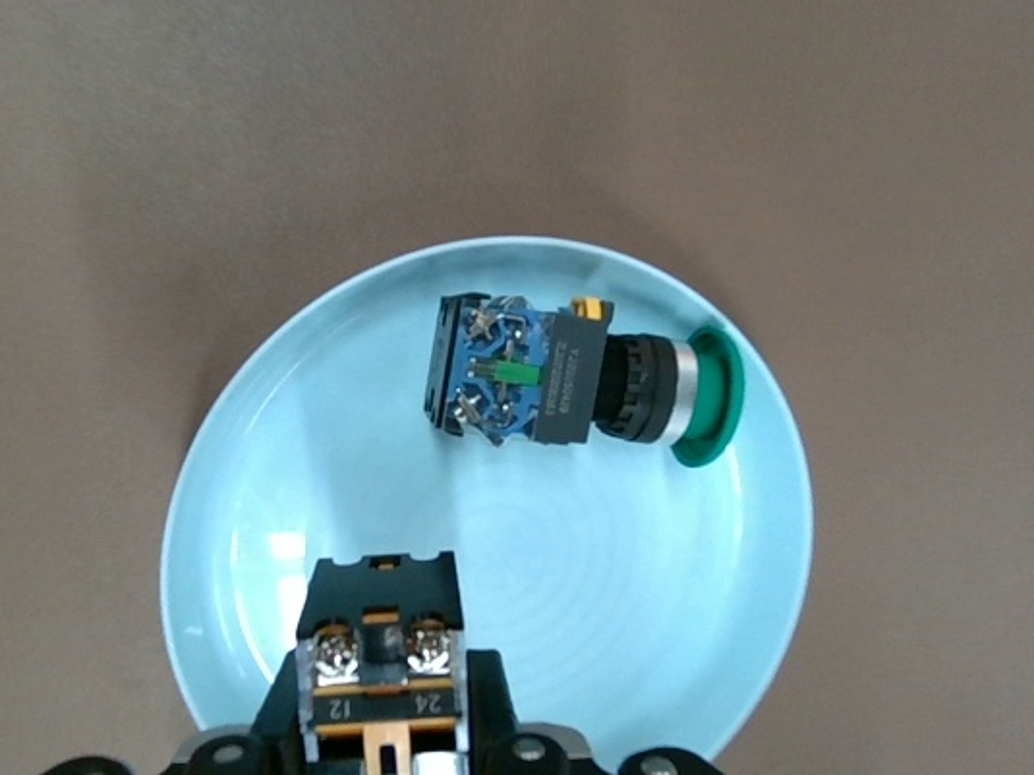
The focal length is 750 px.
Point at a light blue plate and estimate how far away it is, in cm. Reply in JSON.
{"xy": [636, 582], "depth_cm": 23.4}
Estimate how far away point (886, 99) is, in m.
0.219
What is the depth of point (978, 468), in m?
0.250
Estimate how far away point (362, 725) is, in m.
0.126
